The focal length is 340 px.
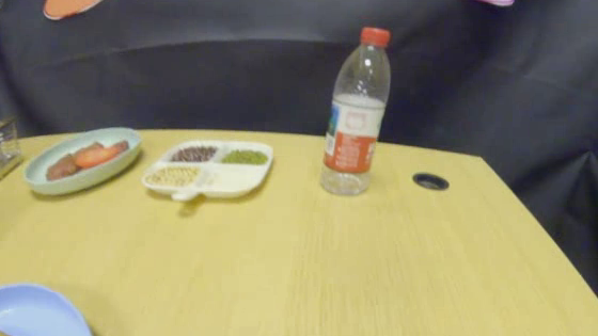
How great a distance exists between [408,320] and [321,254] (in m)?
0.113

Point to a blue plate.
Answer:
[35,307]

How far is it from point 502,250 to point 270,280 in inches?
10.08

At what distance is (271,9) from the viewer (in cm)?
66.2

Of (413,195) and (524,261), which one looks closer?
(524,261)

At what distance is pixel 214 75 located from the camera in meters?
0.716

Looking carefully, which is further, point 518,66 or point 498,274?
point 518,66

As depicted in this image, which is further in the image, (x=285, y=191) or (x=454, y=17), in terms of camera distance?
(x=454, y=17)

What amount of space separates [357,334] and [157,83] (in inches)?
28.38

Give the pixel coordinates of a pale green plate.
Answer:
[83, 158]

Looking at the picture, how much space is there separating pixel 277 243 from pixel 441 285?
0.548 ft

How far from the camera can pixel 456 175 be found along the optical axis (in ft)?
1.666

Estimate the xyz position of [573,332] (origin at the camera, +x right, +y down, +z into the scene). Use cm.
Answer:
(24.1, 16.3, 19.9)

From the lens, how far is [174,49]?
690 mm

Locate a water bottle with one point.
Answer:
(356, 115)

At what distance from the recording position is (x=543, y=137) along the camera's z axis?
0.673 meters

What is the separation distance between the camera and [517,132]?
69.8 centimetres

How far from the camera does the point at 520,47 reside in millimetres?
631

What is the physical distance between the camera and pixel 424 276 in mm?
288

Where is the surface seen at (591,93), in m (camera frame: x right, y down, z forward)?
(0.658, -0.261, 0.592)
